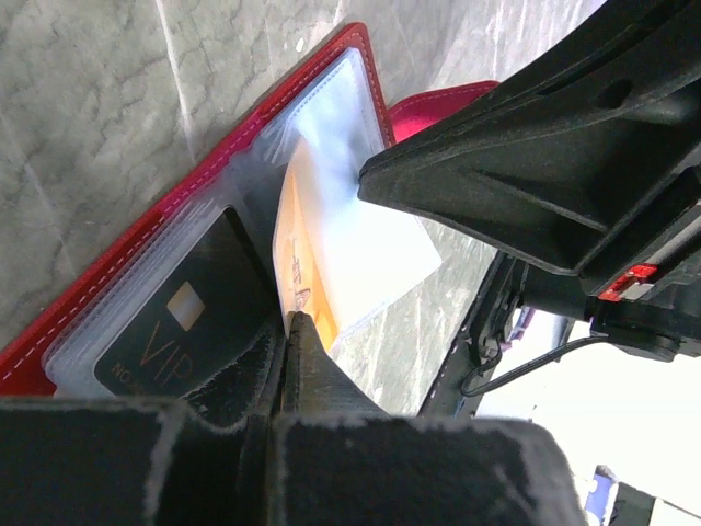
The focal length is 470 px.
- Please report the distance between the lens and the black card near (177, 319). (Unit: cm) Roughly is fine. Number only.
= 11
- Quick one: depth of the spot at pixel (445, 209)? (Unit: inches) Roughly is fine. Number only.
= 7
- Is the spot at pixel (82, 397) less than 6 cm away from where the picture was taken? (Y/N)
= N.
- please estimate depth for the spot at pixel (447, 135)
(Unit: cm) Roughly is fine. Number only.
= 15
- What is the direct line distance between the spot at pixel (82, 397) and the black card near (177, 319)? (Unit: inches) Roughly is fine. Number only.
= 1
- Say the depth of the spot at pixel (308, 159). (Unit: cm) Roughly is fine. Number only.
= 15
